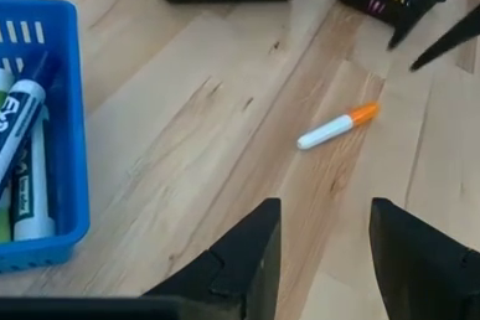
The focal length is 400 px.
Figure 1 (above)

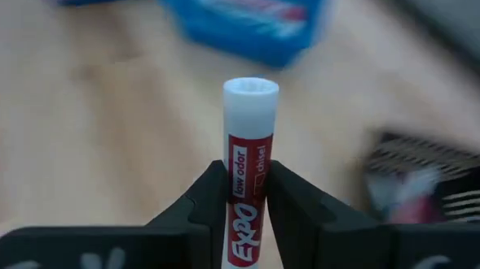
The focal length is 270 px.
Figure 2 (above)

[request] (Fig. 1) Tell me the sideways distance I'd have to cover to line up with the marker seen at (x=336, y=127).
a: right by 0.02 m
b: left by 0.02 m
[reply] a
